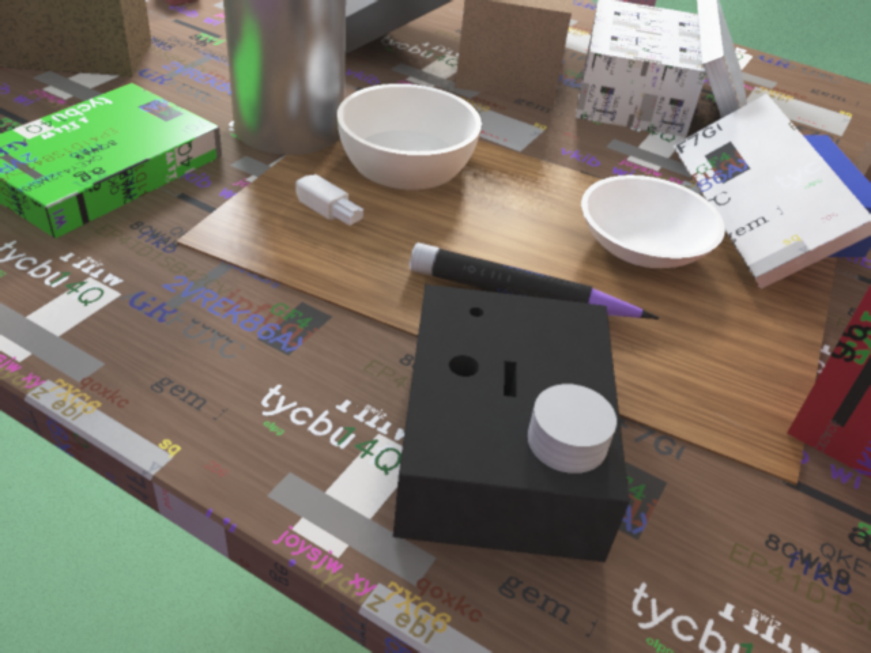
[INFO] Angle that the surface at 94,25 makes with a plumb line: 0°
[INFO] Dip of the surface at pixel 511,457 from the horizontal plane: 0°
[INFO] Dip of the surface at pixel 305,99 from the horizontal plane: 90°
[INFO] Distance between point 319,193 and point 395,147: 0.09 m
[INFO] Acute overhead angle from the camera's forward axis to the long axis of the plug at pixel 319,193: 53°
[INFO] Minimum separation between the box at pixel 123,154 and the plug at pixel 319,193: 0.07 m
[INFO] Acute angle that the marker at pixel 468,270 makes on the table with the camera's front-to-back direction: 78°
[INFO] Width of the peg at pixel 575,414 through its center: 0.03 m
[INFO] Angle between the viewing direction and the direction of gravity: 48°
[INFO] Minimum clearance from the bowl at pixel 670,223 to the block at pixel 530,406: 0.08 m
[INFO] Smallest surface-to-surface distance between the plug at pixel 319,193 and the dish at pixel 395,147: 0.03 m
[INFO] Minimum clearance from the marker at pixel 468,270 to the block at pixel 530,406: 0.04 m
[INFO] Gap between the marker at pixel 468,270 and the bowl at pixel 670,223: 0.03 m
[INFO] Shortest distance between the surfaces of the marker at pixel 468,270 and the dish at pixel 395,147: 0.07 m
